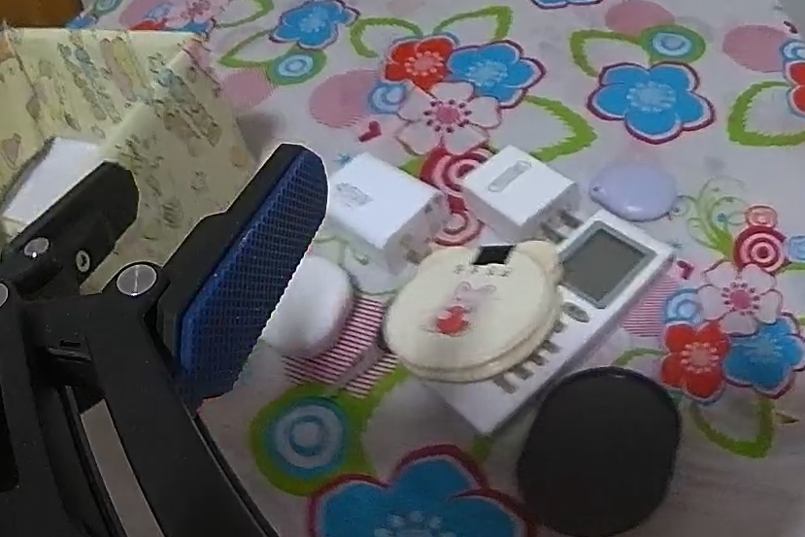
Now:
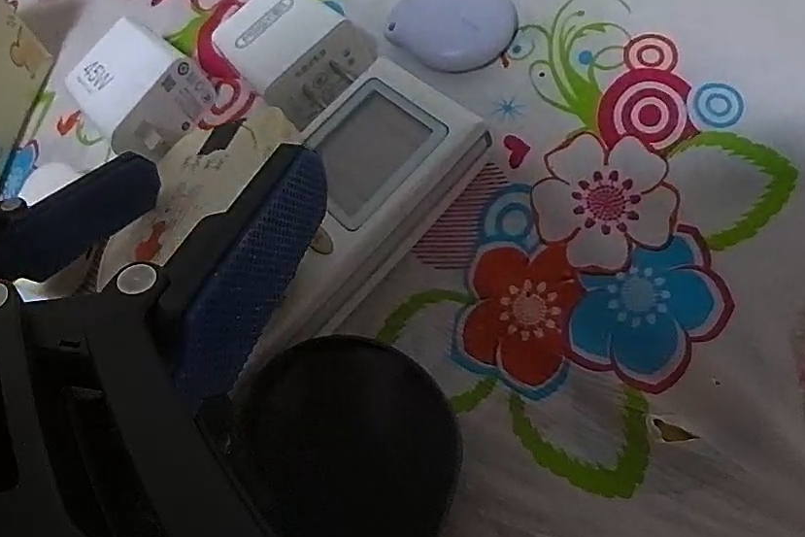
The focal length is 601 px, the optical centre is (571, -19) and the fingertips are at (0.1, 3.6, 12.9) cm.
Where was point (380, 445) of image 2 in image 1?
[636, 424]
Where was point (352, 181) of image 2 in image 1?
[591, 282]
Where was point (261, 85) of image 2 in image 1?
[516, 221]
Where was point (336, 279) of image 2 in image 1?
[593, 336]
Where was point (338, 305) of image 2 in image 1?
[586, 354]
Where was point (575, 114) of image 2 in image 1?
[718, 250]
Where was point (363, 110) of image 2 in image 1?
[592, 240]
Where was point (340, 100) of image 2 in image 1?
[577, 233]
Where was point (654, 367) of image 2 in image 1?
[773, 385]
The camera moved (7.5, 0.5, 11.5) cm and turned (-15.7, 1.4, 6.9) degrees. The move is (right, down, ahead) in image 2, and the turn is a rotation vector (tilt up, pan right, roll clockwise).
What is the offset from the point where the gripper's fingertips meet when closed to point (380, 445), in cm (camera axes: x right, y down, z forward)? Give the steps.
Match in image 1: (636, 424)
Lens distortion: too large to triangulate
Depth by eye ≈ 9.4 cm
Right of the camera ≈ -4.0 cm
Down from the camera ≈ 9.8 cm
From the fingertips = (right, down, depth) - fingertips = (-4.0, 9.8, 9.4) - (0.1, 3.6, 12.9) = (-4.1, 6.2, -3.5) cm
Would closing now pinch that exact spot? no
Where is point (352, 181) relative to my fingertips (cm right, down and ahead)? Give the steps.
Match in image 1: (591, 282)
Lens distortion: too large to triangulate
Depth by eye ≈ 14.7 cm
Right of the camera ≈ -5.9 cm
Down from the camera ≈ 5.3 cm
From the fingertips = (right, down, depth) - fingertips = (-5.9, 5.3, 14.7) - (0.1, 3.6, 12.9) = (-6.0, 1.7, 1.8) cm
Would closing now pinch that exact spot? no
